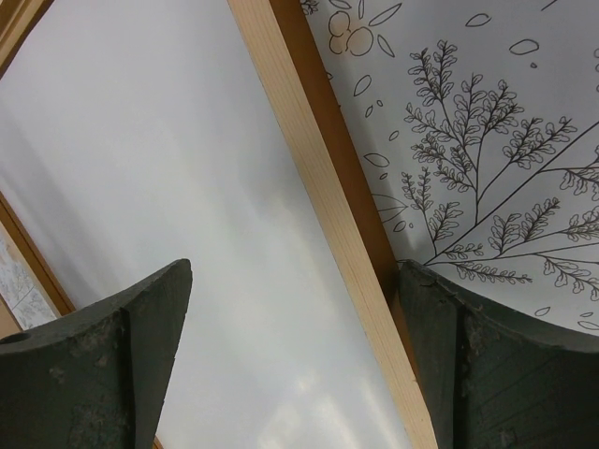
Q: For this image, determine the depth of the spot at pixel (299, 86).
A. 8 cm
B. 19 cm
C. 12 cm
A: C
Q: What depth would a depth sensor at the camera report for the spot at pixel (52, 326)?
A. 5 cm
B. 8 cm
A: B
Q: the camera and the spot at pixel (544, 115) more than 20 cm apart?
A. No
B. Yes
A: A
Q: I want to know how far the spot at pixel (509, 424) is from the spot at pixel (330, 107).
A. 21 cm
B. 11 cm
A: B
Q: What's the distance to the spot at pixel (477, 303) from the camera position?
A. 10 cm
B. 17 cm
A: A
